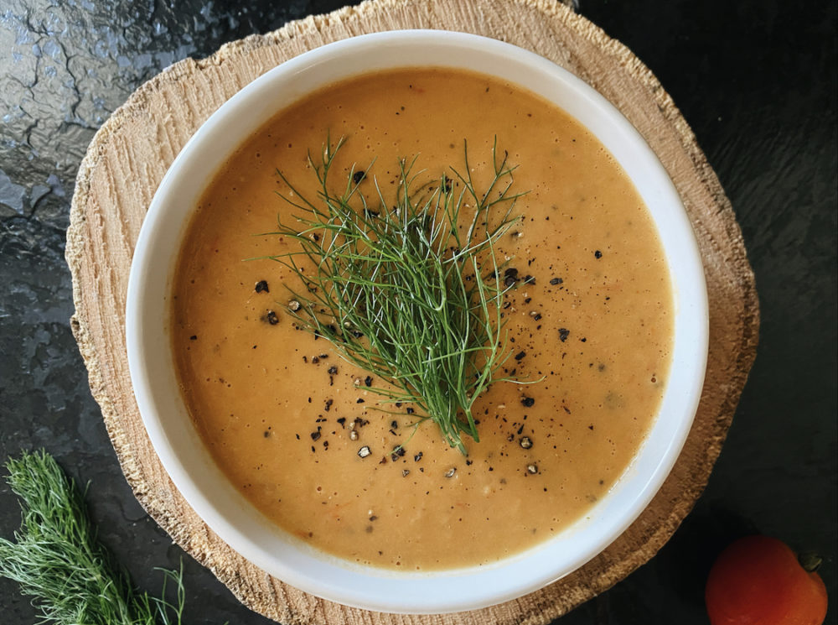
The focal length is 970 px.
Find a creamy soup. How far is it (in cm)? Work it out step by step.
Location: (332, 404)
Edge pixels: (194, 418), (660, 247)
Apparent size = √((660 - 194)² + (418 - 247)²) = 496 px
Actual size ≈ 13.6 cm
Depth = focal length × actual size / apparent size = 970 × 13.6 / 496 = 26.6 cm
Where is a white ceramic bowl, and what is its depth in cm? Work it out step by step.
Location: (201, 463)
Edge pixels: (327, 48), (482, 606)
Apparent size = √((482 - 327)² + (606 - 48)²) = 579 px
Actual size ≈ 15.4 cm
Depth = focal length × actual size / apparent size = 970 × 15.4 / 579 = 25.8 cm
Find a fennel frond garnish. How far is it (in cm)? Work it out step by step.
Location: (408, 283)
Edge pixels: (335, 145), (478, 437)
Apparent size = √((478 - 335)² + (437 - 145)²) = 325 px
Actual size ≈ 8.8 cm
Depth = focal length × actual size / apparent size = 970 × 8.8 / 325 = 26.3 cm
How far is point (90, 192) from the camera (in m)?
0.28
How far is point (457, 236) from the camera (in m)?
0.26
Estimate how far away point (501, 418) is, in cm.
26.8
